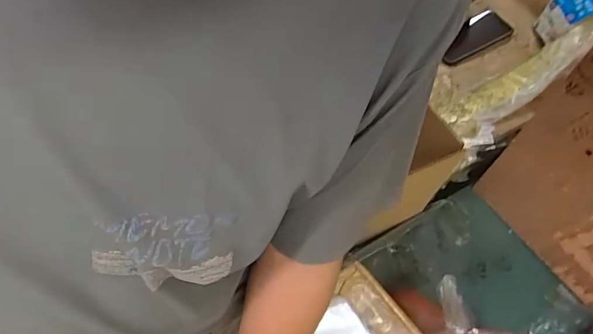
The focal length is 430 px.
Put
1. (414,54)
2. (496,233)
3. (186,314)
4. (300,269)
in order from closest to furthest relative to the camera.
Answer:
(414,54), (186,314), (300,269), (496,233)

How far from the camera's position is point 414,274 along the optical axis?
2.555ft

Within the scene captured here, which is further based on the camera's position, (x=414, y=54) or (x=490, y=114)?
(x=490, y=114)

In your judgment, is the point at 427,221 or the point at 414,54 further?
the point at 427,221

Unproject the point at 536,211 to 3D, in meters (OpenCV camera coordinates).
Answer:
(0.386, 0.074, 0.748)

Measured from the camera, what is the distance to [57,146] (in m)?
0.183

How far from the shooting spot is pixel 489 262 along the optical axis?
0.796 metres

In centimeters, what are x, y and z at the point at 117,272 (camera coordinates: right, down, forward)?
(-11.5, 6.7, 25.9)

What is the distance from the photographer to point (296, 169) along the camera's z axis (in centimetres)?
24.0

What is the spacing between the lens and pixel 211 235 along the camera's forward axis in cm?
25.5

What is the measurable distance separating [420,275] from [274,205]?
607 millimetres

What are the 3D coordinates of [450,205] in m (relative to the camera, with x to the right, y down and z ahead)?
(0.289, 0.077, 0.857)

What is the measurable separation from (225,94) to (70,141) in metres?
0.075

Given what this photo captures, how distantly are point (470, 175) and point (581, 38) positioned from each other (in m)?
0.321

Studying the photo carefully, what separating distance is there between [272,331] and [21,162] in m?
0.328

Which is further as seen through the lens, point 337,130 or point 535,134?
point 535,134

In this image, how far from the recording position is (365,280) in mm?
568

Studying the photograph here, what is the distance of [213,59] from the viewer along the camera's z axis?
198mm

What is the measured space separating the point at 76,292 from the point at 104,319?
1.53 inches

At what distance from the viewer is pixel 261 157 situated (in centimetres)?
22.4

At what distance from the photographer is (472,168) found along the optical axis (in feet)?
2.853

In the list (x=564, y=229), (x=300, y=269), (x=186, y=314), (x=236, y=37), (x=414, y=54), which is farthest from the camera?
(x=564, y=229)

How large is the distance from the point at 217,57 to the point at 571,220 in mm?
688
